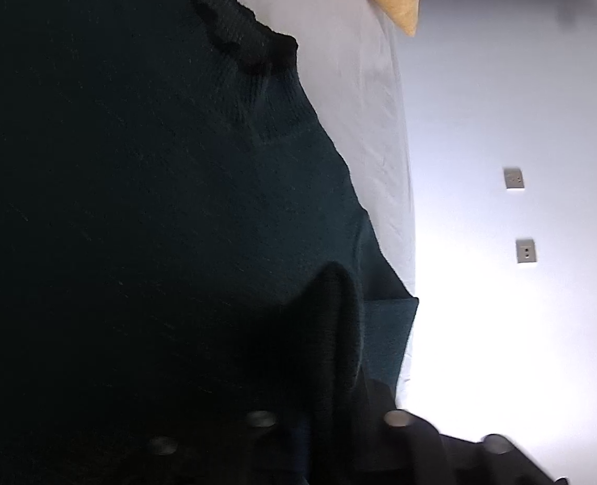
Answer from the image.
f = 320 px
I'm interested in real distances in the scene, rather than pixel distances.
- For the log: distance between the point at (508, 62) and the point at (428, 368)? Use a full sentence.
- The point at (428, 368) lies at a distance from the point at (508, 62) of about 2.00 m.
- Depth reading at the point at (442, 121)? Use a full sentence.
- The camera is separated from the point at (442, 121) by 1.66 m.
- Check which of the point at (508, 62) and the point at (571, 253) is farther from the camera. Use a full sentence.
- Given the point at (508, 62) and the point at (571, 253), the farther one from the lens is the point at (508, 62).
- What's the camera's distance to the point at (428, 368)? Use a full sentence.
- The point at (428, 368) sits 1.52 m from the camera.
- is the point at (557, 190) closer than 0.6 m to the camera
Return a boolean.
- False
- How far is the point at (442, 121) to the point at (550, 215)? Use a full sentence.
- The straight-line distance between the point at (442, 121) and the point at (550, 215) is 0.82 m.
